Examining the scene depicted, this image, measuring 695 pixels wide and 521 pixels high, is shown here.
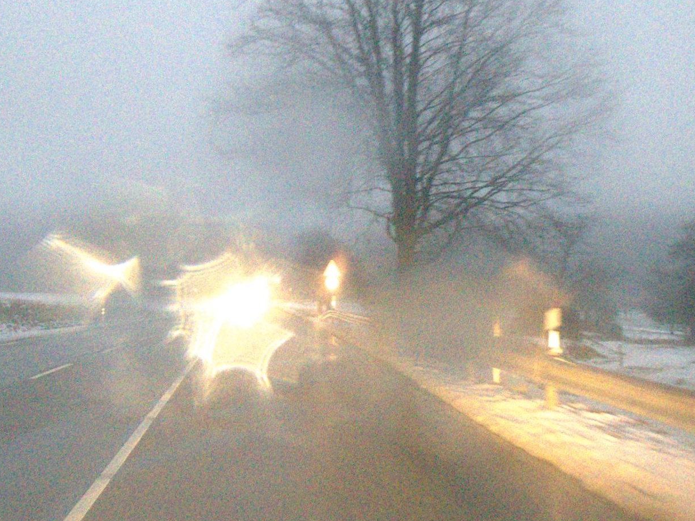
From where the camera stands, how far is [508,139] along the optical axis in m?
24.1

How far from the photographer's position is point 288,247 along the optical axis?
4575 cm

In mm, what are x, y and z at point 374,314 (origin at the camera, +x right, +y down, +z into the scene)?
(1357, 2589, 45745)

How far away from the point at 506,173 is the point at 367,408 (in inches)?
666

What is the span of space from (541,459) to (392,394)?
514 cm

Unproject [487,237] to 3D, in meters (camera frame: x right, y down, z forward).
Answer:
(4.71, -0.74, 30.93)

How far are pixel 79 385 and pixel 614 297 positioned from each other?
27.9ft

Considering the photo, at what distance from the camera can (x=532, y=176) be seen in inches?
1105

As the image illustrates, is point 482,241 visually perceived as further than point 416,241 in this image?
No

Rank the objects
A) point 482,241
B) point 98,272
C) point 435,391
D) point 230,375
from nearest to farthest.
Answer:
point 435,391 < point 230,375 < point 482,241 < point 98,272

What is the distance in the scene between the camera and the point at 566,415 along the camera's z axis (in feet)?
32.4

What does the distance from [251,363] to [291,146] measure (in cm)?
1032

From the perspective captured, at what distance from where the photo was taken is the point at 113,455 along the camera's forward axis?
28.2ft

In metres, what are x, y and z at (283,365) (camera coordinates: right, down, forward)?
(-1.26, 1.96, 17.90)

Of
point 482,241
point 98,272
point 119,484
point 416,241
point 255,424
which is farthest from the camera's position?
point 98,272

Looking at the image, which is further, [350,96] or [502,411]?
[350,96]

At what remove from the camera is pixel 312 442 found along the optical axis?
9.23 m

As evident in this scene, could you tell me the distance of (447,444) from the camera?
29.4 feet

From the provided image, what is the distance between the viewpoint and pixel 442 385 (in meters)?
13.7

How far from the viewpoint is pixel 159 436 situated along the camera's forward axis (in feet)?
31.8

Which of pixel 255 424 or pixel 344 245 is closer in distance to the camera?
pixel 255 424

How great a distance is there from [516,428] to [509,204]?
55.2 ft

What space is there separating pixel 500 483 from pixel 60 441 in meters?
4.49
